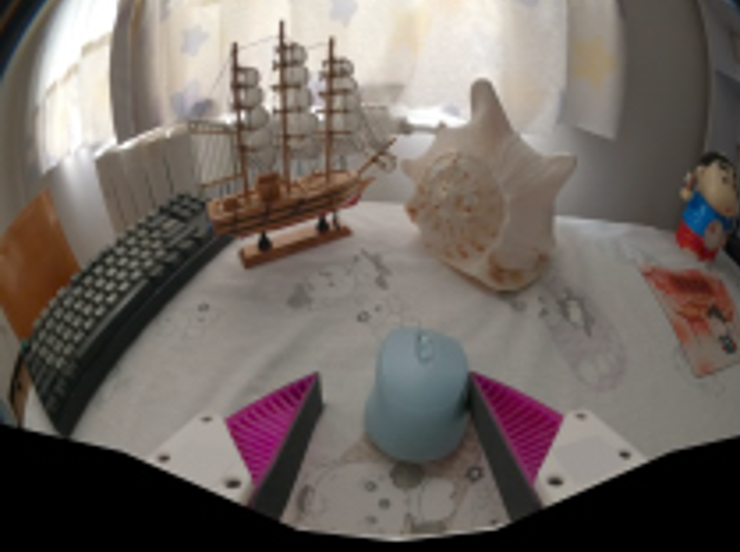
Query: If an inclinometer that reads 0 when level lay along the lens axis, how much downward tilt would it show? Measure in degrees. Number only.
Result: 39
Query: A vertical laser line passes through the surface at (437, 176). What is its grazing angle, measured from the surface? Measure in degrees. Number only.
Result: 25
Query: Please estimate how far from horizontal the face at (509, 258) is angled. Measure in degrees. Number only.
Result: 77
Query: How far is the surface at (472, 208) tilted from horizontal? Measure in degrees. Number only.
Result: 75
